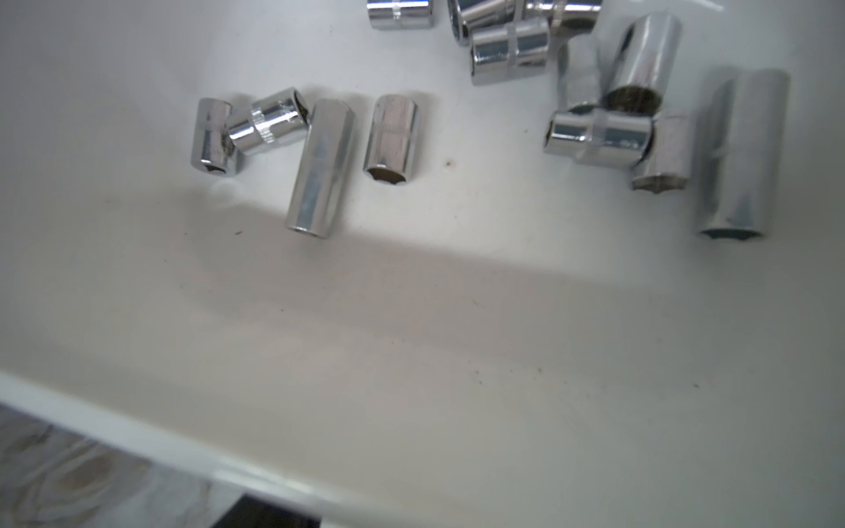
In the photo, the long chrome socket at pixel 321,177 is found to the left of the gripper.
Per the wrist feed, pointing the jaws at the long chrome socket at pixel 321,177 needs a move up.
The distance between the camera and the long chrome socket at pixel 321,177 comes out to 112 mm.
